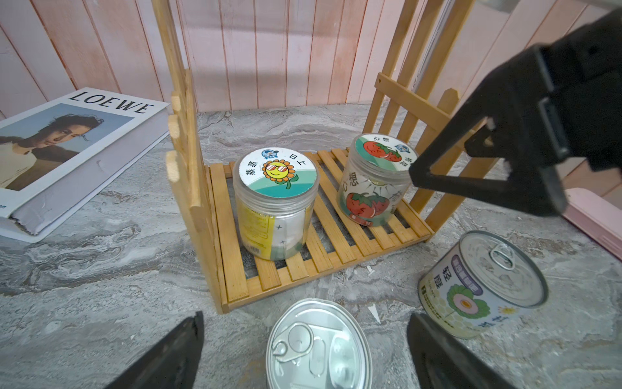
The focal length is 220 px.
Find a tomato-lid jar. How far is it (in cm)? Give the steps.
Location: (376, 179)
Endpoints: (343, 171), (406, 189)
Span in the image = sqrt((406 - 343)^2 + (189 - 171)^2) = 66 px
Actual span: about 7.5 cm
Depth = focal length * actual span / span in the image = 220 * 7.5 / 66 = 25.0 cm
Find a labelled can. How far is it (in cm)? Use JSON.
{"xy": [484, 285], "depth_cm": 18.4}
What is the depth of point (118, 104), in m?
0.378
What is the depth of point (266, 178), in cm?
19.8
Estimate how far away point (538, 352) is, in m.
0.232
